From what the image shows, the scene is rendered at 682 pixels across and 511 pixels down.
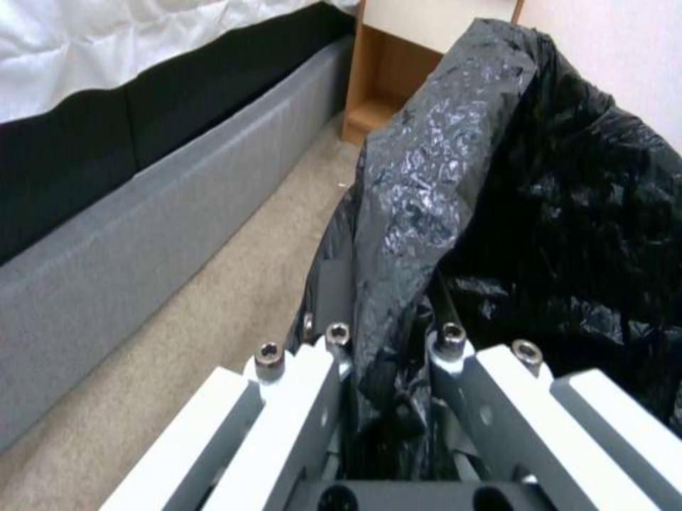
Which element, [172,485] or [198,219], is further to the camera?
[198,219]

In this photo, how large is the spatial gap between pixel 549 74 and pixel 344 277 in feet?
0.398

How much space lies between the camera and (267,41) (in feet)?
2.368

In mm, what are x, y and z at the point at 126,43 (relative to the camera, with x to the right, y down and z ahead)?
(-233, -171, 374)

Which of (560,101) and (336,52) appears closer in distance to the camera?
(560,101)

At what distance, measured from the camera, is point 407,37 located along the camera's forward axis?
0.916m

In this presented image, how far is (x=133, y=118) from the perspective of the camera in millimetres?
472

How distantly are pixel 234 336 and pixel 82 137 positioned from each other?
1.021 ft

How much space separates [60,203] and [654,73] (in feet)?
4.740

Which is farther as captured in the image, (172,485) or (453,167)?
(453,167)

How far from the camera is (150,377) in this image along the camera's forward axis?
1.738 ft

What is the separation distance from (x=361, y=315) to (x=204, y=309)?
586 mm

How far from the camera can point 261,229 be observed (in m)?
0.782

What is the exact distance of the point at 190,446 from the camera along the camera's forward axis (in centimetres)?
7.0

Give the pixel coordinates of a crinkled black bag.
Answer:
[498, 185]

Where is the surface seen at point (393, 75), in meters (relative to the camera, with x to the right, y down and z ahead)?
(0.192, -0.485, 1.254)

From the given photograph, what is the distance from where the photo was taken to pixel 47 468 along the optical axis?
43.4 centimetres

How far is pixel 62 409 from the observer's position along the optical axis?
0.476m
